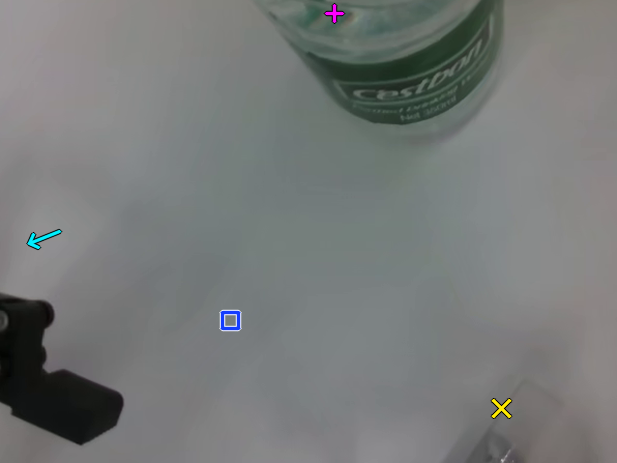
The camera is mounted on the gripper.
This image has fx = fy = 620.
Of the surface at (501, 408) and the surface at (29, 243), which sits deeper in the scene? The surface at (29, 243)
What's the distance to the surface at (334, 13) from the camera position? 0.127 metres
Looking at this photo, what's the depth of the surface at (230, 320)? 0.229 metres
